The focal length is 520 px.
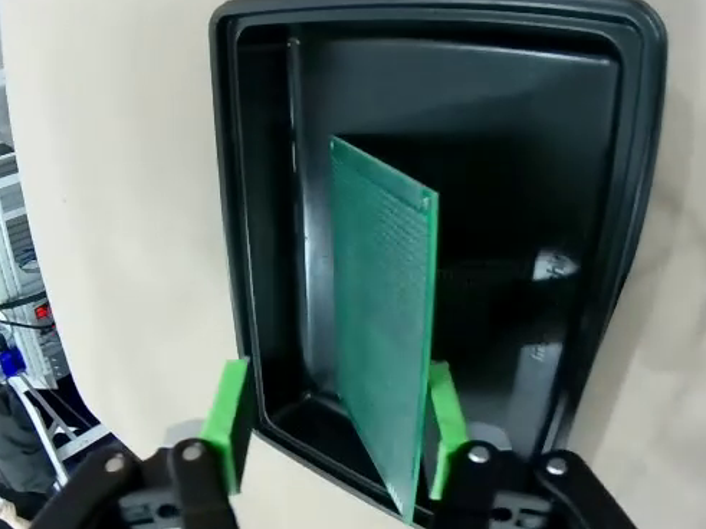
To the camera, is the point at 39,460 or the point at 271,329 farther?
the point at 39,460

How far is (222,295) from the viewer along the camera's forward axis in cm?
26.5

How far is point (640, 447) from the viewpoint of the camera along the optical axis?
0.153m

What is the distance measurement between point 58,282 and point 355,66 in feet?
1.306

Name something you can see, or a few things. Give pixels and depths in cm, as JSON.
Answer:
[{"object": "board", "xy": [387, 305], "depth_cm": 16.0}]

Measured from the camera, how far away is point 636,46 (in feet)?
0.302

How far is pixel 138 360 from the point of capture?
37.0cm

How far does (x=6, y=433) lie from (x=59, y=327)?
1217 mm

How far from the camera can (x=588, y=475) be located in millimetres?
105

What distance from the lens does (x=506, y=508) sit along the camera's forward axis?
4.07 inches

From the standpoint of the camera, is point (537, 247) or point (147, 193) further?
point (147, 193)

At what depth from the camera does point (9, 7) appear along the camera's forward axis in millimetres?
328

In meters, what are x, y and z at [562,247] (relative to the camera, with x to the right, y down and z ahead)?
(0.063, -0.005, 0.146)

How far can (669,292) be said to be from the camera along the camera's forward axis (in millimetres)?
132

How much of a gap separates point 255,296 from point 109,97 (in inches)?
6.47

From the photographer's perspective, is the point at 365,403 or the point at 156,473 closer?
the point at 156,473

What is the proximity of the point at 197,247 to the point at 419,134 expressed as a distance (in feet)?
0.488

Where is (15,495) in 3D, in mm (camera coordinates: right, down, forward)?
(-1167, 824, 1396)
